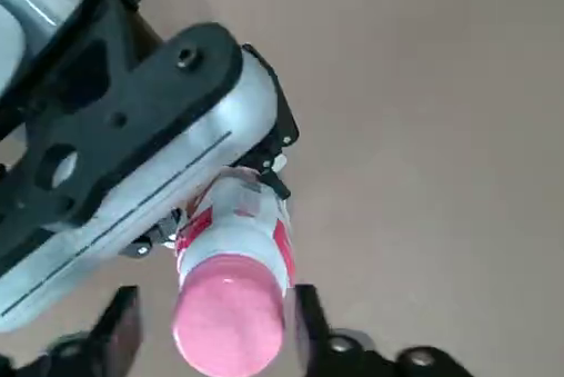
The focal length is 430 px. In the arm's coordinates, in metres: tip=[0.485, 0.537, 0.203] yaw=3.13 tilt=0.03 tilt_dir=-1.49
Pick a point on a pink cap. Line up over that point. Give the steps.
Pink cap: at (228, 324)
Spot straight below the gripper: (219, 299)
Error right in the picture ≈ 0.004 m
Error up in the picture ≈ -0.003 m
Picture right, in the arm's axes = (cos(yaw), sin(yaw)) = (cos(3.13), sin(3.13)) = (-1.000, 0.012)
Picture up, in the arm's axes = (-sin(yaw), cos(yaw)) = (-0.012, -1.000)
Move = error right * picture right + error up * picture up = 0.004 * (-1.000, 0.012) + (-0.003) * (-0.012, -1.000) = (-0.004, 0.003) m
Target = tip + move = (0.485, 0.537) + (-0.004, 0.003) = (0.481, 0.540) m
Length of the move = sqrt((-0.004)^2 + 0.003^2) = 0.005 m
Lined up already (within 0.02 m)? 0.005 < 0.02, so yes
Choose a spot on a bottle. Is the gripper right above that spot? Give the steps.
Bottle: at (233, 249)
Spot straight below the gripper: (219, 299)
Error right in the picture ≈ 0.005 m
Error up in the picture ≈ 0.015 m
Picture right, in the arm's axes = (cos(yaw), sin(yaw)) = (cos(3.13), sin(3.13)) = (-1.000, 0.012)
Picture up, in the arm's axes = (-sin(yaw), cos(yaw)) = (-0.012, -1.000)
Move = error right * picture right + error up * picture up = 0.005 * (-1.000, 0.012) + 0.015 * (-0.012, -1.000) = (-0.005, -0.015) m
Target = tip + move = (0.485, 0.537) + (-0.005, -0.015) = (0.480, 0.522) m
Length of the move = sqrt((-0.005)^2 + (-0.015)^2) = 0.016 m
Lined up (within 0.02 m)? 0.016 < 0.02, so yes
